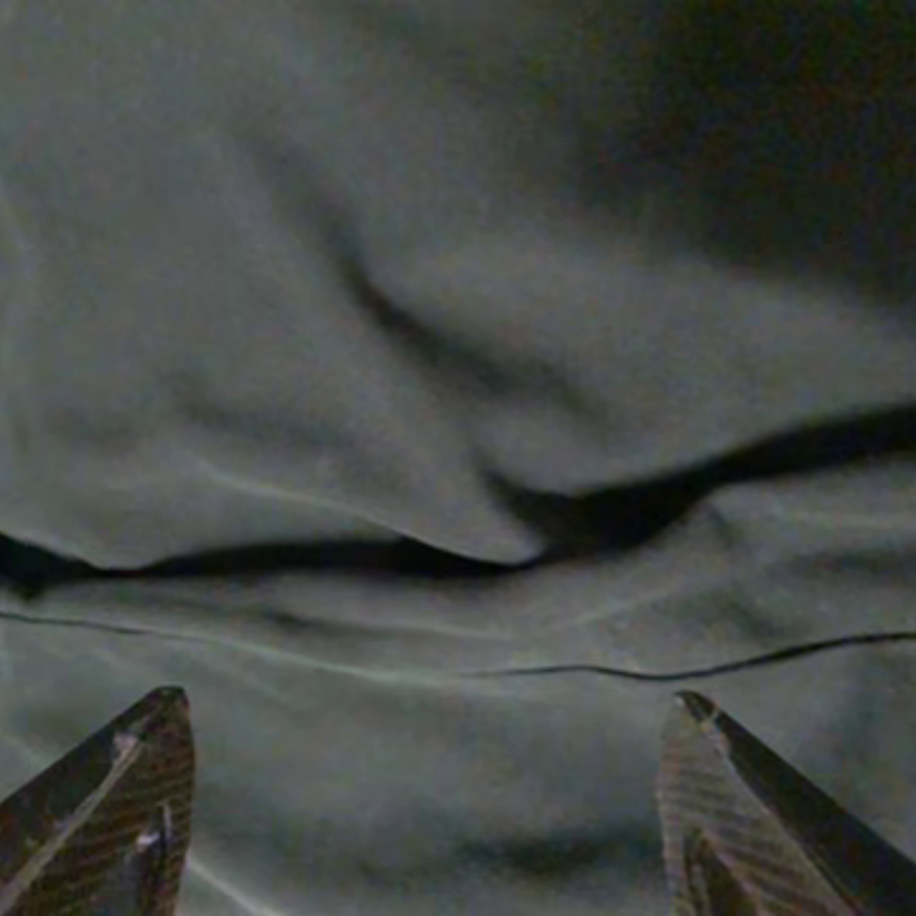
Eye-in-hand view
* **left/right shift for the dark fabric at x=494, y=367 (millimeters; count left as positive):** -14
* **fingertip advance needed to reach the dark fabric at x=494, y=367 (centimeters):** 10.3
